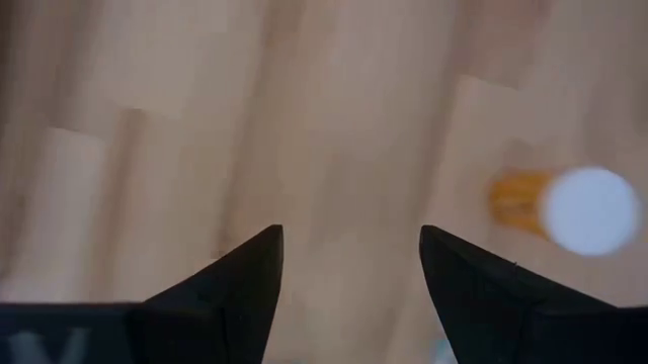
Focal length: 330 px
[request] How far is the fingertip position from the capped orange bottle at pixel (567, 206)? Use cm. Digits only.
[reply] 13.3
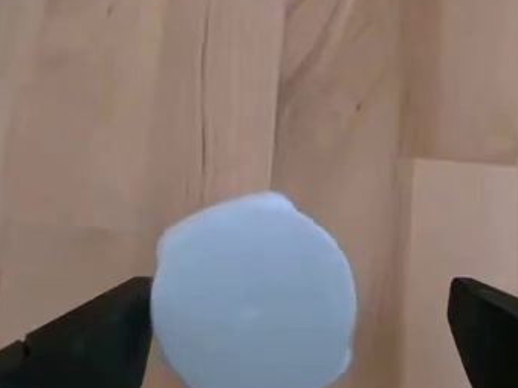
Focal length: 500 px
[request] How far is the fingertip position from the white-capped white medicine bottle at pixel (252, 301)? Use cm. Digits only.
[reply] 2.3
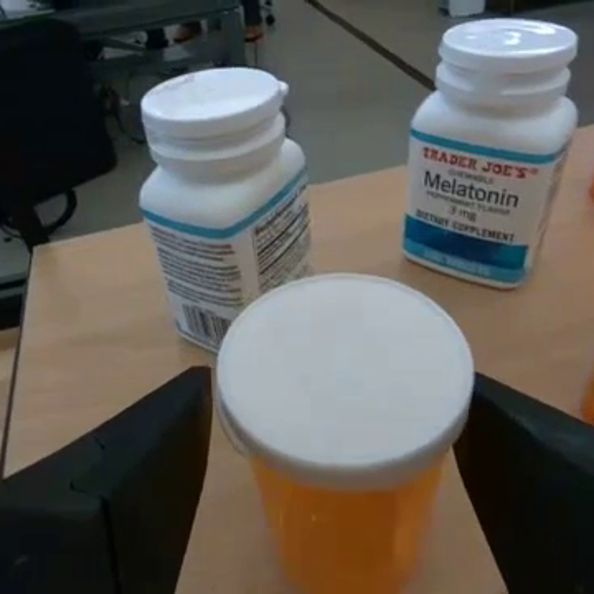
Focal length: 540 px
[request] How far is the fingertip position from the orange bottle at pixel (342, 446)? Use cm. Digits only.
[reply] 2.7
